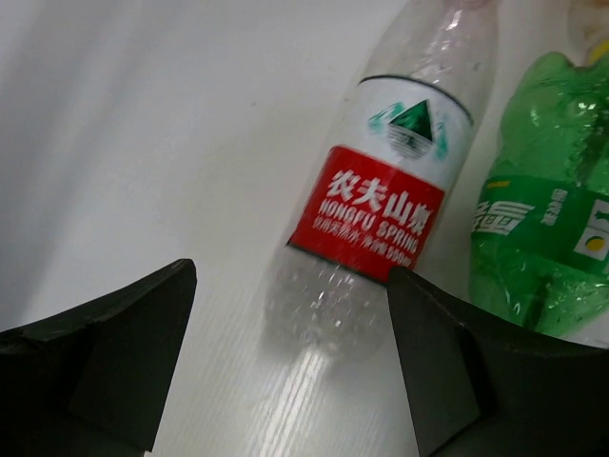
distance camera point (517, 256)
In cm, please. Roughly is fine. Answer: Looks like 15 cm.
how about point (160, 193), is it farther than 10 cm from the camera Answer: Yes
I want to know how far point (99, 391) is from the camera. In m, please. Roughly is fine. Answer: Looks like 0.08 m.
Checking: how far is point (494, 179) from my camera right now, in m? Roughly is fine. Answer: 0.17 m, roughly.
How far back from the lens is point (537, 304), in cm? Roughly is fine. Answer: Maybe 15 cm.
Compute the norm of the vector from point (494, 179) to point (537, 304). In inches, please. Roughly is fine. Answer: Around 2 in.
